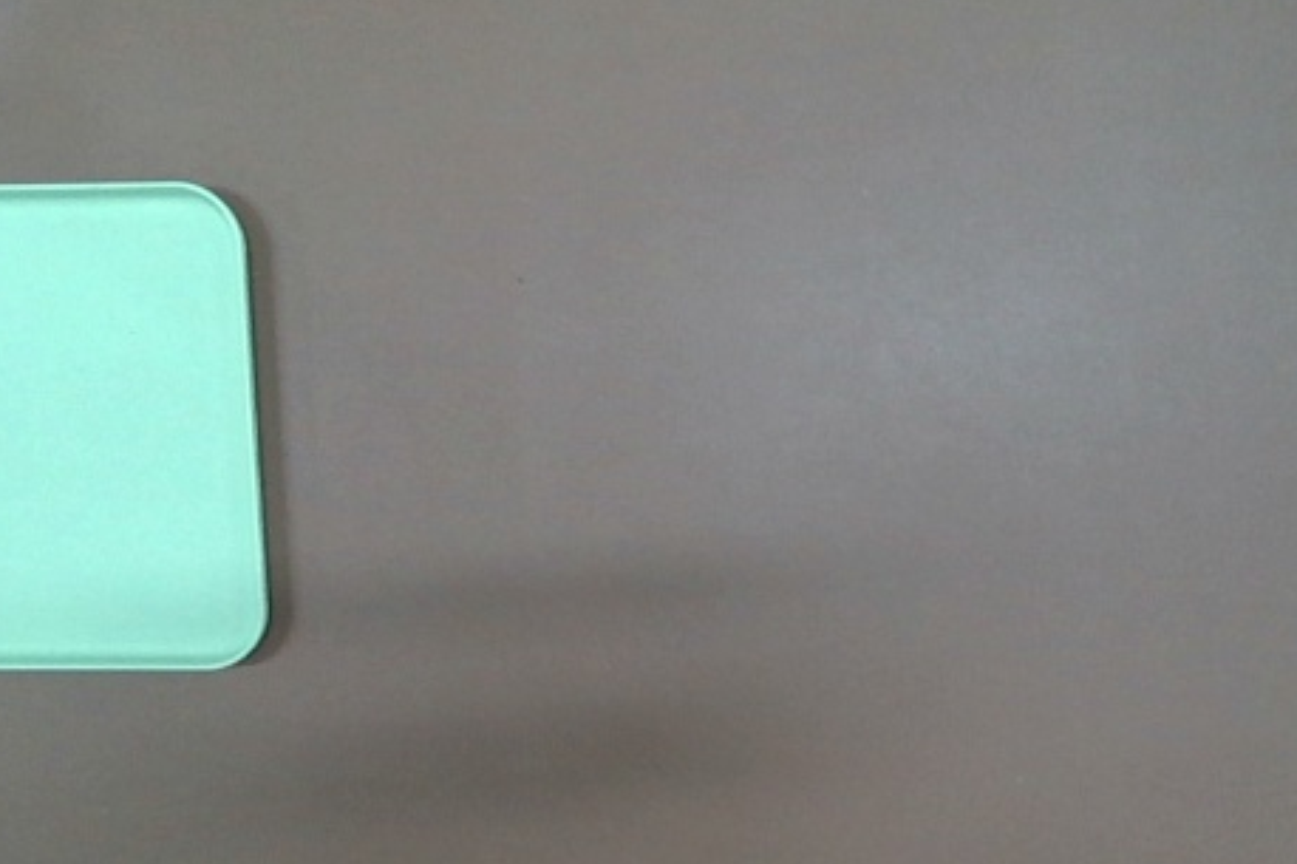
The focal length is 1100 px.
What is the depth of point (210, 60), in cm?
58.1
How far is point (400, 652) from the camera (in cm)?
61.7
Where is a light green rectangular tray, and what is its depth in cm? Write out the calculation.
Pixel: (43, 463)
Edges: (46, 188), (46, 667)
Size in pixels = 667 - 188 = 479 px
Real size ≈ 26.6 cm
Distance = focal length × real size / size in pixels = 1100 × 26.6 / 479 = 61.1 cm
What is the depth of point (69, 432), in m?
0.61
